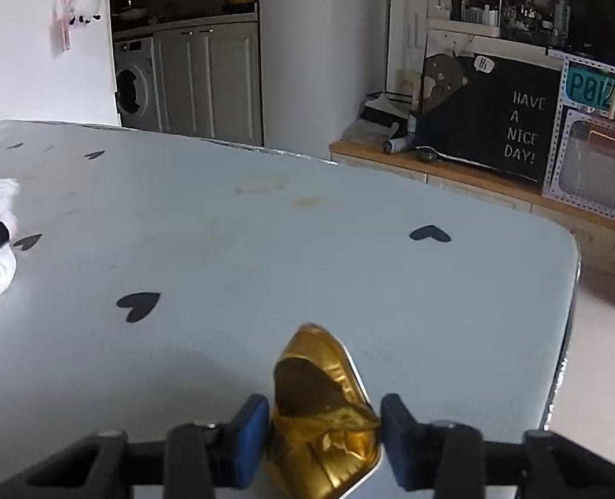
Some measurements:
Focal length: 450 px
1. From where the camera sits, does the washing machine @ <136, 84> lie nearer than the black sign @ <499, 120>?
No.
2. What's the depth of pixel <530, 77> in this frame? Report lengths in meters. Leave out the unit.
1.498
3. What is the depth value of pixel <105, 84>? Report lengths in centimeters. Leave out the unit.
116.0
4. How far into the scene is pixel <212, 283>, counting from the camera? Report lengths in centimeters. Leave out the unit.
24.8
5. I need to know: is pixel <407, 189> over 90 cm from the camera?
No.
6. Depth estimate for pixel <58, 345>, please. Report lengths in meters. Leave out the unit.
0.202
